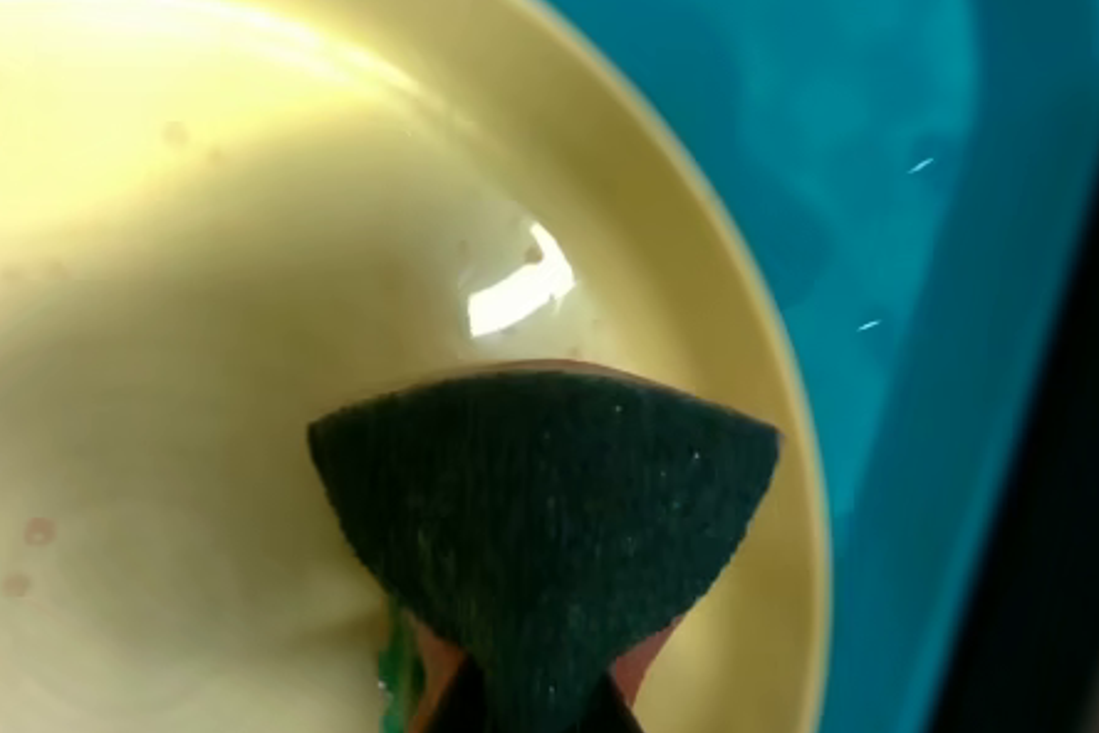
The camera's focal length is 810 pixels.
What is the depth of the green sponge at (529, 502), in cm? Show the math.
Actual size ≈ 3.7 cm
Opposite edges: (405, 606), (666, 390)
Apparent size = √((666 - 405)² + (606 - 390)²) = 339 px
Depth = focal length · actual size / apparent size = 810 · 3.7 / 339 = 8.8 cm
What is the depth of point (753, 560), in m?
0.125
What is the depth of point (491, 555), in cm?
8.3
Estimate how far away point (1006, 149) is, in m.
0.127
